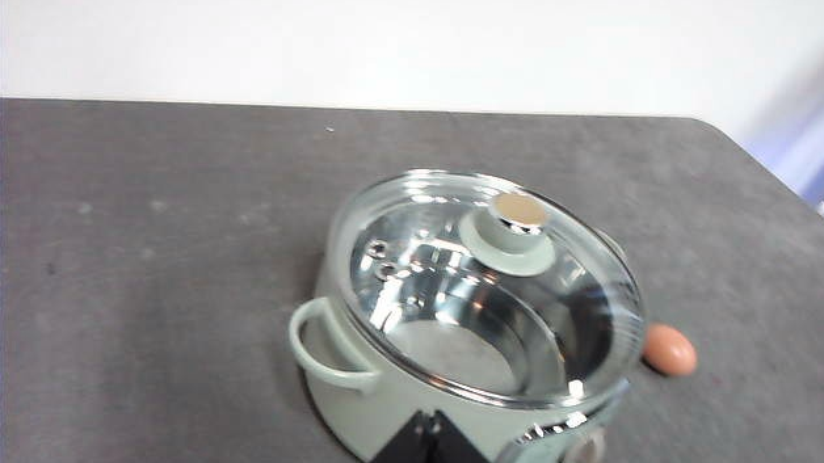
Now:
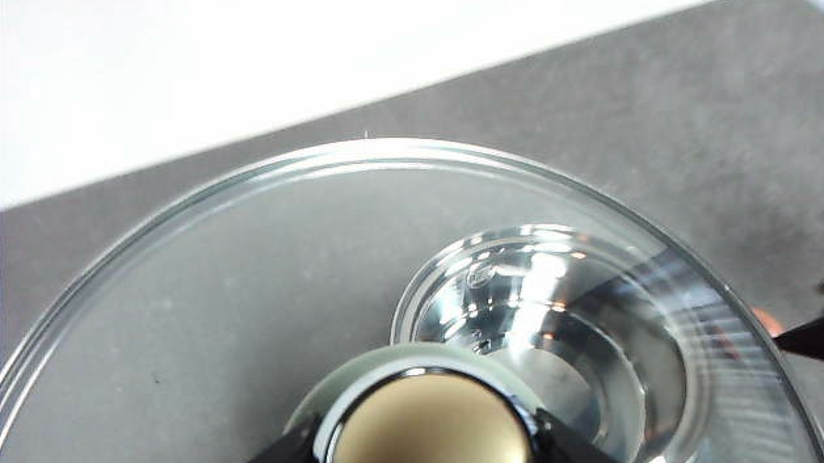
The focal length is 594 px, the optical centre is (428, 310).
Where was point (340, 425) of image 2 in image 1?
moved
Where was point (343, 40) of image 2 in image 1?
[328, 38]
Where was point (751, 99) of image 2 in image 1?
[675, 188]
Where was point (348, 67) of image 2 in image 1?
[326, 67]
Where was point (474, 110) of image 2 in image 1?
[434, 138]
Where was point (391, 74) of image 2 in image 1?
[364, 88]
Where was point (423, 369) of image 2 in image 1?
moved
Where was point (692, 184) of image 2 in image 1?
[620, 235]
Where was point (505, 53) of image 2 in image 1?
[469, 104]
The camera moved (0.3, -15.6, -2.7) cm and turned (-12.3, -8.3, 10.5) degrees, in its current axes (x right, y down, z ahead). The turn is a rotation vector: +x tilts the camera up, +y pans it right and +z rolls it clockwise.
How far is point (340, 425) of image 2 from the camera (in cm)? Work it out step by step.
Same point in image 1: it moved, so can't triangulate
Estimated depth ~ 10.7 cm
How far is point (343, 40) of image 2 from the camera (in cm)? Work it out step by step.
Same point in image 1: (328, 38)
Lens distortion: small
With the camera's turn undone = (328, 38) rotated by (12.3, 8.3, -10.5) degrees = (342, -108)
Disparity in y = -108 - 40 = -148 px
Pixels from centre = -108 - 310 = -418 px
Depth = (focal length * move down - pixels from centre * move ahead) / disparity = (594 * (-15.6) - (-418) * (-2.7)) / (-148) = (-9266.4 - 1128.6) / (-148) = -10395 / (-148) = 70.2 cm
